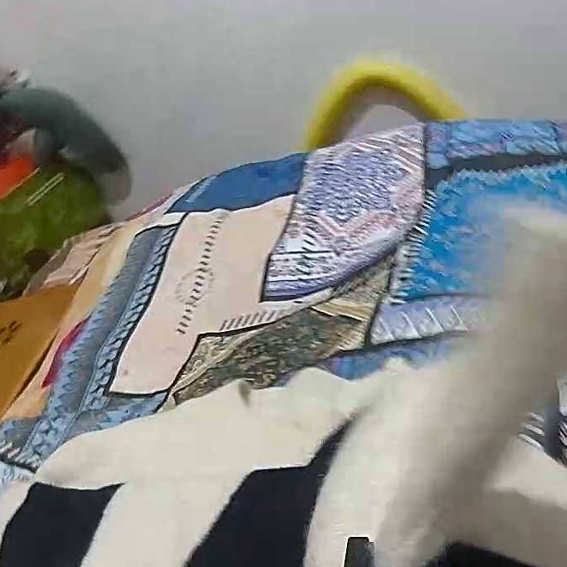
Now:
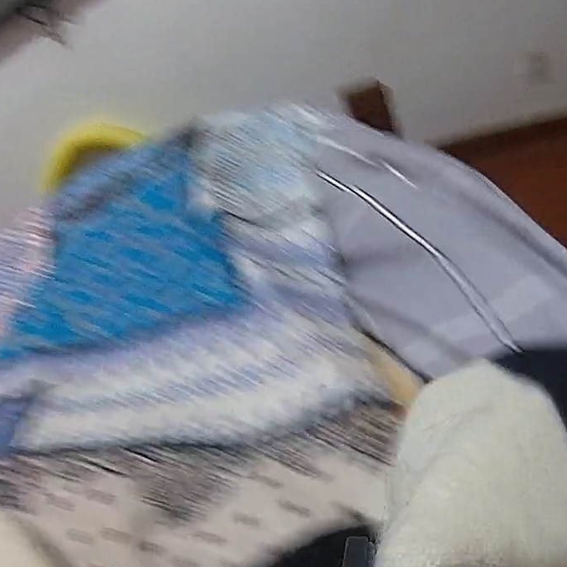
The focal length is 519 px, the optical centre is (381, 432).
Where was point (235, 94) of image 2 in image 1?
[538, 89]
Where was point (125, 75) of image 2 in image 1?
[436, 30]
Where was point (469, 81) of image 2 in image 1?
out of view
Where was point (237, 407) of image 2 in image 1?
out of view
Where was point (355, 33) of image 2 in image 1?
out of view
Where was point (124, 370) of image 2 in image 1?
out of view
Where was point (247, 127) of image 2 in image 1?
out of view
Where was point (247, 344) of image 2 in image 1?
out of view
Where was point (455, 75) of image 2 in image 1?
out of view
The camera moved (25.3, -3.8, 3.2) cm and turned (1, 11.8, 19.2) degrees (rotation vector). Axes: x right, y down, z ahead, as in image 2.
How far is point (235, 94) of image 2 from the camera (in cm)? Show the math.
Same point in image 1: (538, 89)
Lens distortion: too large to triangulate
Estimated depth: about 111.7 cm
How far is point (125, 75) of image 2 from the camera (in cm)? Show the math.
Same point in image 1: (436, 30)
Lens distortion: too large to triangulate
Estimated depth: about 97.6 cm
